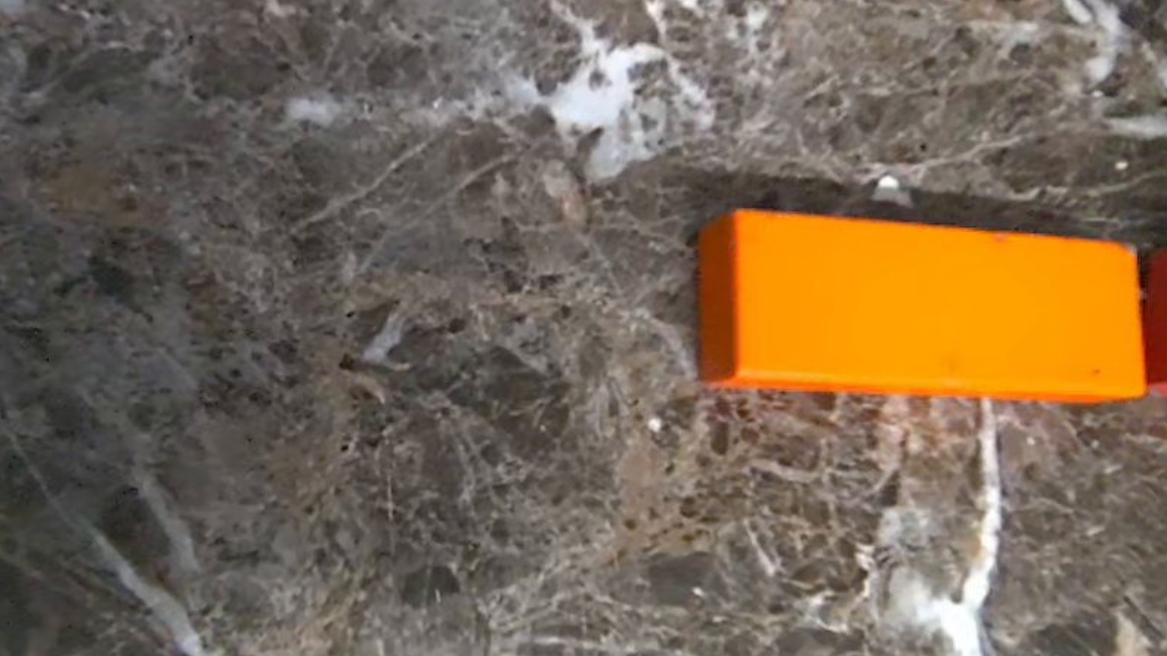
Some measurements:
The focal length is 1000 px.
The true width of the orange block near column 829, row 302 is 3 cm.
